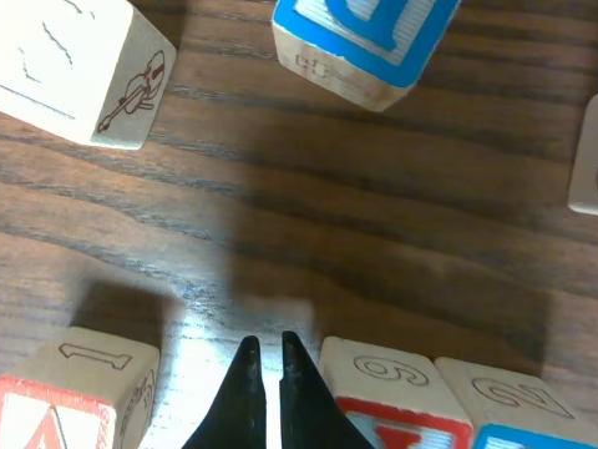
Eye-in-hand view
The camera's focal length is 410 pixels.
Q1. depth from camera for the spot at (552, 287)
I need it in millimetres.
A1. 113 mm

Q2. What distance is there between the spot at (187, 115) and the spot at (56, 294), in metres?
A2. 0.065 m

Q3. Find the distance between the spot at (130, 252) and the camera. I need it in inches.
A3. 4.4 in

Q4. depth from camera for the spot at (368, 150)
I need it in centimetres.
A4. 10.8 cm

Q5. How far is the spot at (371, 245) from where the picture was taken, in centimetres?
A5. 11.1 cm

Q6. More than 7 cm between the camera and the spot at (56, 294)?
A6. Yes

